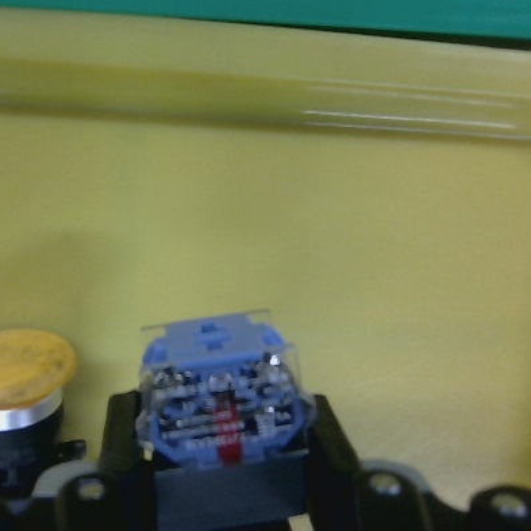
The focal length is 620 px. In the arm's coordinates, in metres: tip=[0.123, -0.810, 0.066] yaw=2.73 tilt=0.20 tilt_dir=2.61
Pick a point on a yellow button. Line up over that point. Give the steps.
Yellow button: at (6, 369)
Going straight down, the gripper lands at: (220, 437)
Offset right in the image ≈ -0.055 m
Offset up in the image ≈ 0.011 m
Image right, in the arm's axes = (cos(yaw), sin(yaw)) = (cos(2.73), sin(2.73)) = (-0.916, 0.400)
Image up, in the arm's axes = (-sin(yaw), cos(yaw)) = (-0.400, -0.916)
Move = offset right · image right + offset up · image up = -0.055 · (-0.916, 0.400) + 0.011 · (-0.400, -0.916) = (0.046, -0.032) m
Target = tip + move = (0.123, -0.810) + (0.046, -0.032) = (0.169, -0.842) m
Distance to move = √(0.046² + (-0.032)²) = 0.056 m
Lined up before the move (within 0.02 m)? 0.056 ≥ 0.02, so no
